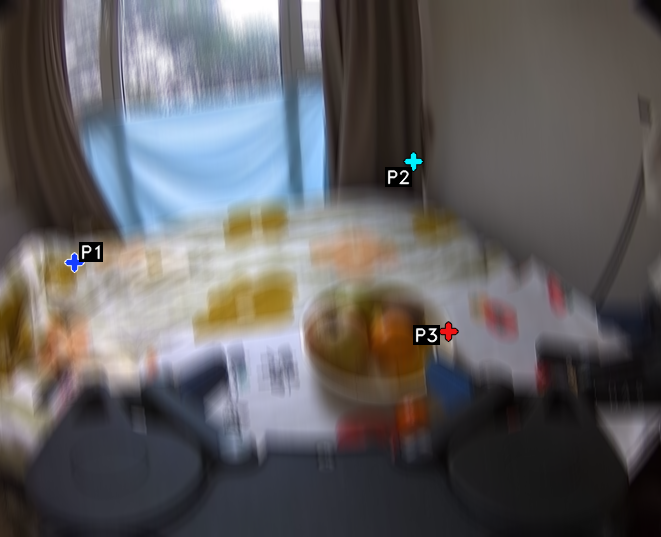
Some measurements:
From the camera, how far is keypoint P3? 38.6 centimetres
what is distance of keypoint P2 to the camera 151.4 centimetres
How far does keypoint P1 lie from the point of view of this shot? 94.6 centimetres
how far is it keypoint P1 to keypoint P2 170.2 centimetres
